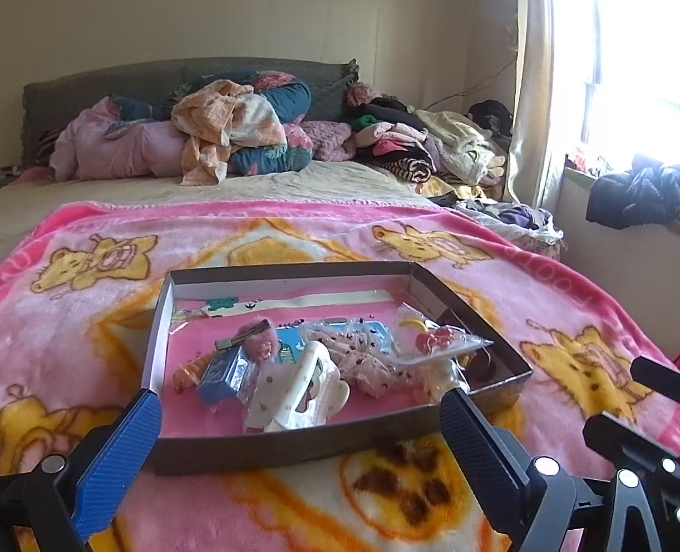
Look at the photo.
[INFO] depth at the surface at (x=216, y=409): 22.4 centimetres.
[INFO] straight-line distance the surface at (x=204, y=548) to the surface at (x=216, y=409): 10.8 centimetres.
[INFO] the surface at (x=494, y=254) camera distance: 62.0 centimetres.
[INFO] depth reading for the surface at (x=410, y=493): 18.5 centimetres.
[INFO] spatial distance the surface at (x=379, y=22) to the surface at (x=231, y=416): 265.1 centimetres.
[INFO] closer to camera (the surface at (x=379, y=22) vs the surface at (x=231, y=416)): The surface at (x=231, y=416).
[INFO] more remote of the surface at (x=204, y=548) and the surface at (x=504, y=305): The surface at (x=504, y=305).
